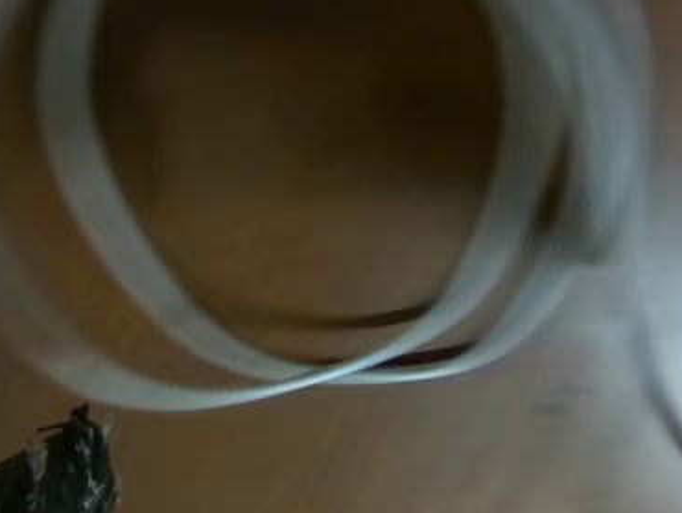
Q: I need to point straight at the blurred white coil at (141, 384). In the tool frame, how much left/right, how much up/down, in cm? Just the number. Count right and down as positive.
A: [-6.6, 2.4]
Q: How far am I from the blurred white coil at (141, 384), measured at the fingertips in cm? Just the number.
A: 8.9
